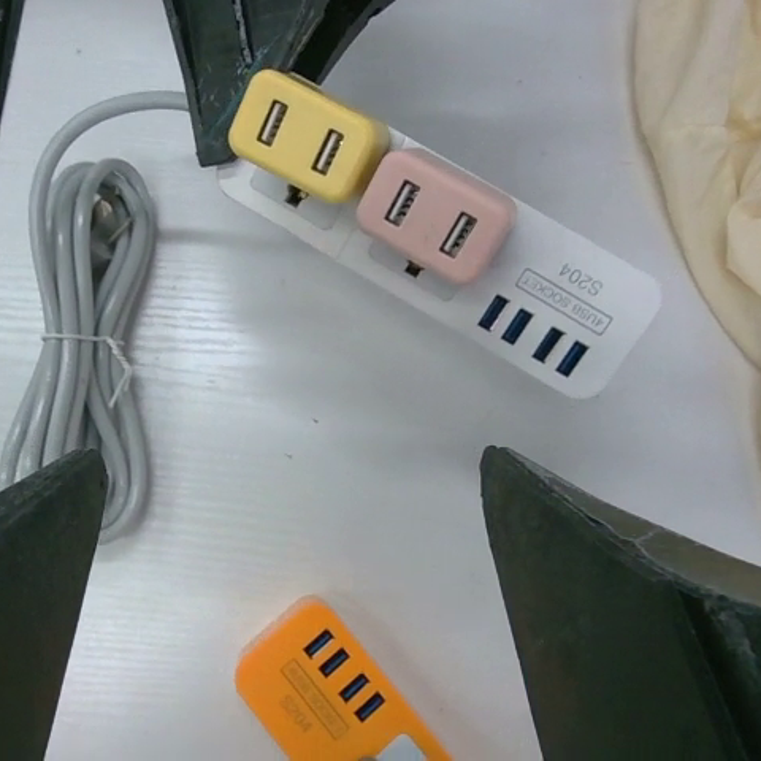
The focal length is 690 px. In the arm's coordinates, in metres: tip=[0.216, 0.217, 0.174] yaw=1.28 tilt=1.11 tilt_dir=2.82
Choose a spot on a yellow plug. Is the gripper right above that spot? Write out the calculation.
Yellow plug: pixel (302, 135)
Where the gripper would land: (265, 499)
Offset right in the image ~ 0.004 m
Offset up in the image ~ 0.093 m
Image right, in the arm's axes = (cos(yaw), sin(yaw)) = (cos(1.28), sin(1.28)) = (0.287, 0.958)
Image up, in the arm's axes = (-sin(yaw), cos(yaw)) = (-0.958, 0.287)
Move = offset right * image right + offset up * image up = 0.004 * (0.287, 0.958) + 0.093 * (-0.958, 0.287) = (-0.088, 0.031) m
Target = tip + move = (0.216, 0.217) + (-0.088, 0.031) = (0.128, 0.248) m
Distance to move = sqrt((-0.088)**2 + 0.031**2) = 0.093 m
Lined up (within 0.02 m)? 0.093 >= 0.02, so no
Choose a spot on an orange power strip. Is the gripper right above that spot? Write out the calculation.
Orange power strip: pixel (325, 701)
Where the gripper would land: (265, 499)
Offset right in the image ~ 0.024 m
Offset up in the image ~ -0.080 m
Image right, in the arm's axes = (cos(yaw), sin(yaw)) = (cos(1.28), sin(1.28)) = (0.287, 0.958)
Image up, in the arm's axes = (-sin(yaw), cos(yaw)) = (-0.958, 0.287)
Move = offset right * image right + offset up * image up = 0.024 * (0.287, 0.958) + (-0.080) * (-0.958, 0.287) = (0.084, 0.000) m
Target = tip + move = (0.216, 0.217) + (0.084, 0.000) = (0.300, 0.217) m
Distance to move = sqrt(0.084**2 + 0.000**2) = 0.084 m
Lined up (within 0.02 m)? 0.084 >= 0.02, so no
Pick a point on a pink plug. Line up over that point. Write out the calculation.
Pink plug: pixel (427, 210)
Where the gripper would land: (265, 499)
Offset right in the image ~ 0.039 m
Offset up in the image ~ 0.071 m
Image right, in the arm's axes = (cos(yaw), sin(yaw)) = (cos(1.28), sin(1.28)) = (0.287, 0.958)
Image up, in the arm's axes = (-sin(yaw), cos(yaw)) = (-0.958, 0.287)
Move = offset right * image right + offset up * image up = 0.039 * (0.287, 0.958) + 0.071 * (-0.958, 0.287) = (-0.057, 0.058) m
Target = tip + move = (0.216, 0.217) + (-0.057, 0.058) = (0.159, 0.275) m
Distance to move = sqrt((-0.057)**2 + 0.058**2) = 0.081 m
Lined up before moving (within 0.02 m)? 0.081 >= 0.02, so no
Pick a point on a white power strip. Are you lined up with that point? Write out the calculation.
White power strip: pixel (558, 308)
Where the gripper would land: (265, 499)
Offset right in the image ~ 0.094 m
Offset up in the image ~ 0.058 m
Image right, in the arm's axes = (cos(yaw), sin(yaw)) = (cos(1.28), sin(1.28)) = (0.287, 0.958)
Image up, in the arm's axes = (-sin(yaw), cos(yaw)) = (-0.958, 0.287)
Move = offset right * image right + offset up * image up = 0.094 * (0.287, 0.958) + 0.058 * (-0.958, 0.287) = (-0.029, 0.107) m
Target = tip + move = (0.216, 0.217) + (-0.029, 0.107) = (0.187, 0.324) m
Distance to move = sqrt((-0.029)**2 + 0.107**2) = 0.111 m
Lined up (within 0.02 m)? 0.111 >= 0.02, so no
